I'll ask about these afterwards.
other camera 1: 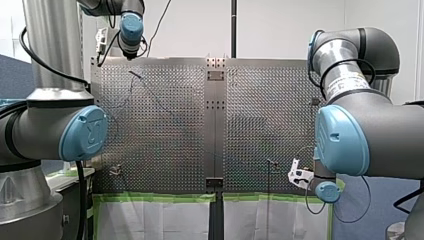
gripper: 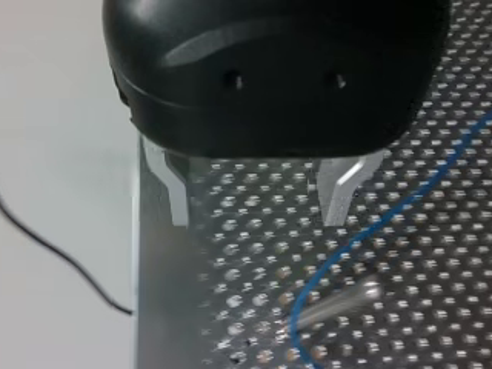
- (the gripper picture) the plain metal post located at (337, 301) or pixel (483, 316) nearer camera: the plain metal post located at (337, 301)
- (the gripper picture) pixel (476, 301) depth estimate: 381 mm
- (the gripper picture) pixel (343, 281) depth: 366 mm
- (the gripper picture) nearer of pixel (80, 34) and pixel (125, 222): pixel (125, 222)
